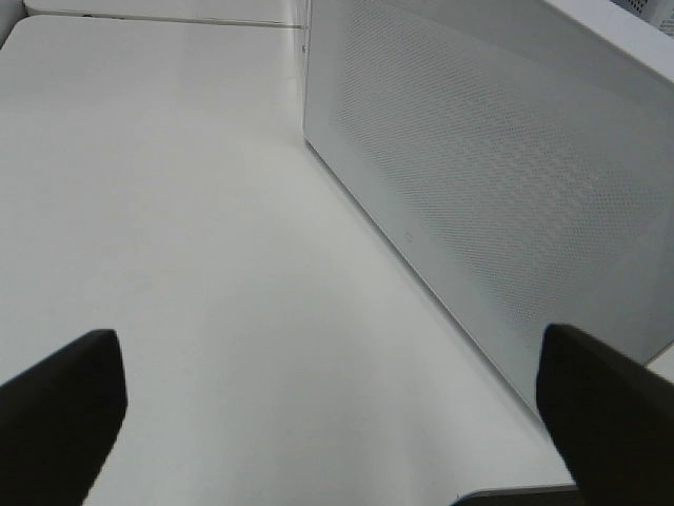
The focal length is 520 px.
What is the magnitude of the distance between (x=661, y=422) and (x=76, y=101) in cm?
58.8

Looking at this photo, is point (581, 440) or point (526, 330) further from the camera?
point (526, 330)

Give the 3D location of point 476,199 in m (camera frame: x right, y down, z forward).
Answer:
(0.090, -0.019, 0.330)

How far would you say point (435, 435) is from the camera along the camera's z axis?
0.356 m

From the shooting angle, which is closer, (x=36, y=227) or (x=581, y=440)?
(x=581, y=440)

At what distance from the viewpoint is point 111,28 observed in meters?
0.639

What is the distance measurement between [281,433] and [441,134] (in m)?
0.224

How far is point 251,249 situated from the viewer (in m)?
0.443

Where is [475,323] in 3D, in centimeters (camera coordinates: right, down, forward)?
(10.5, 7.0, 39.1)

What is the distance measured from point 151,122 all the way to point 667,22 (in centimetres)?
48.1

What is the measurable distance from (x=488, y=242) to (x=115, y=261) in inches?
11.43

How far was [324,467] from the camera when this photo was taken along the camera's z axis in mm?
336

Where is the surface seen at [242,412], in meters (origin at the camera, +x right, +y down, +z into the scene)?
(-0.063, 0.124, 0.354)

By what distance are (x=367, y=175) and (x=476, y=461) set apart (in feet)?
0.767

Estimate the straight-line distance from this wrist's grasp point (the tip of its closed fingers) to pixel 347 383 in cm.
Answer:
26.5

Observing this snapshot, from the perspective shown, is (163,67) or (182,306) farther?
(163,67)

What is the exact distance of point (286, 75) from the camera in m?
0.610

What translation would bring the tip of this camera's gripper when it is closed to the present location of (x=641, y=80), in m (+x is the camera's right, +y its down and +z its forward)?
(0.124, -0.092, 0.092)

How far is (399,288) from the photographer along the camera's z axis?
43.1 cm

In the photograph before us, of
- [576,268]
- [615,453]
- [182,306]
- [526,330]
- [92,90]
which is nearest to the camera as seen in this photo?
[615,453]

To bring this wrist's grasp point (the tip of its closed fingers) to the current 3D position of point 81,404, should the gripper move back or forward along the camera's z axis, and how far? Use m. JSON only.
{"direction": "back", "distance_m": 0.020}

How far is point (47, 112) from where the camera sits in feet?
1.745

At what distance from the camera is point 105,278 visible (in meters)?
0.412

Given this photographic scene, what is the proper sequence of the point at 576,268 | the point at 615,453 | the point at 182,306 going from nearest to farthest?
1. the point at 615,453
2. the point at 576,268
3. the point at 182,306

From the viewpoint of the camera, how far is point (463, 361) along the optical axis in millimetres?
394

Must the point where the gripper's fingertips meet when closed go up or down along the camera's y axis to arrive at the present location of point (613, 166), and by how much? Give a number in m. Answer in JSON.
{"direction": "up", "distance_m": 0.061}

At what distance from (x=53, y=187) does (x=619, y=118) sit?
1.462ft
